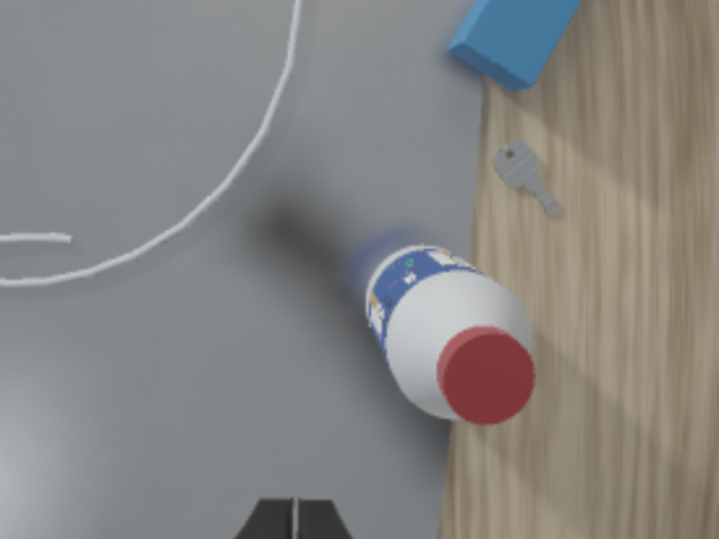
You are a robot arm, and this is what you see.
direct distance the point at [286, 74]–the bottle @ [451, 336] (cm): 15.9
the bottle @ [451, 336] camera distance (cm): 28.7
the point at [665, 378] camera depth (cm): 42.7
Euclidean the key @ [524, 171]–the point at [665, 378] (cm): 13.1
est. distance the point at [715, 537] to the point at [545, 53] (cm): 28.1
